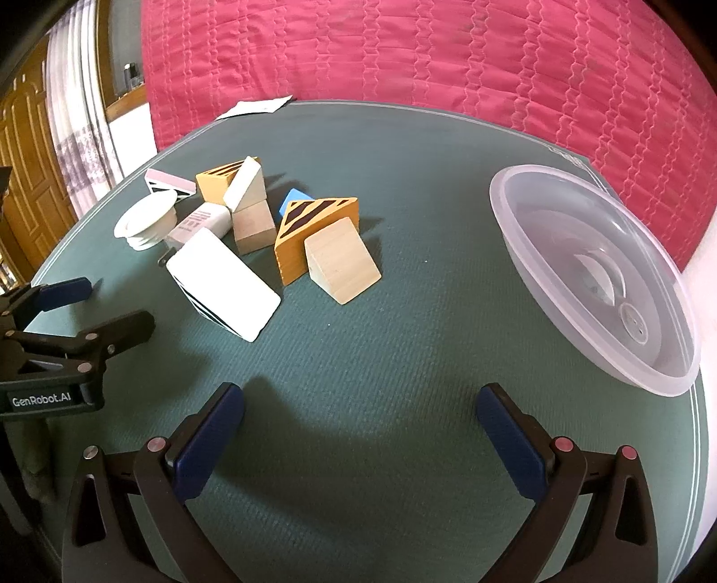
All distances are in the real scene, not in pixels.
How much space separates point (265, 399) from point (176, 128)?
892 mm

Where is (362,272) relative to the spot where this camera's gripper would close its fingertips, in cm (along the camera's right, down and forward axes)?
(0.1, -5.3, 1.8)

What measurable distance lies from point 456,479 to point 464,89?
1.877ft

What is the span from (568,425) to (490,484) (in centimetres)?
5.3

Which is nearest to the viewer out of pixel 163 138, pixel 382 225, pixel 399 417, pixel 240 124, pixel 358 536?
pixel 358 536

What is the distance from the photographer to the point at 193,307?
141mm

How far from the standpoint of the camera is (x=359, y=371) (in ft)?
0.395

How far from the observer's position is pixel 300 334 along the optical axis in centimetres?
13.2

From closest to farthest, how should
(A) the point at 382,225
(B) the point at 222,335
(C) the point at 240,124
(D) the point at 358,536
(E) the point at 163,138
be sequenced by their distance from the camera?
(D) the point at 358,536 → (B) the point at 222,335 → (A) the point at 382,225 → (C) the point at 240,124 → (E) the point at 163,138

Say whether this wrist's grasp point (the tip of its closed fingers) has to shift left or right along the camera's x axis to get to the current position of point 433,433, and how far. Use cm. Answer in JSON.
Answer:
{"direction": "right", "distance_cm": 2.9}

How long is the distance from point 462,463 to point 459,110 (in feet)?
1.829

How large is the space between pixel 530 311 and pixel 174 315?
0.689 ft

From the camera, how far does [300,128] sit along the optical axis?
32.6 cm

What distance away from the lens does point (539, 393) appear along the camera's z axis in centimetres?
11.0

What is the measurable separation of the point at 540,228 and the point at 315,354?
19.8 cm

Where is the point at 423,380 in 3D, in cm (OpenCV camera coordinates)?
(2.8, 3.4, 11.7)

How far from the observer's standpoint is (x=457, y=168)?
248mm

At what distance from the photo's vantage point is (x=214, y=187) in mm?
189

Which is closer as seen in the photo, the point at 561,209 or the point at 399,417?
the point at 399,417

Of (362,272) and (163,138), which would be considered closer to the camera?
(362,272)

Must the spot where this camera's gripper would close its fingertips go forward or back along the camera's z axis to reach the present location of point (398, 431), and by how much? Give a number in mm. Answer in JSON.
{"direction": "back", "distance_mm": 25}

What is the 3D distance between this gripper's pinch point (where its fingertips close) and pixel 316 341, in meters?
0.028

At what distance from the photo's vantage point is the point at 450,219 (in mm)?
190

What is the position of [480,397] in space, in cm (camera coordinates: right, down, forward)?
(5.1, 3.9, 10.3)

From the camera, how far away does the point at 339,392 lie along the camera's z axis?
114mm

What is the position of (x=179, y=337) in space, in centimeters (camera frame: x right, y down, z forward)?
(-9.9, 1.9, 12.8)

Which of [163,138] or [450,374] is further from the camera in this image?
[163,138]
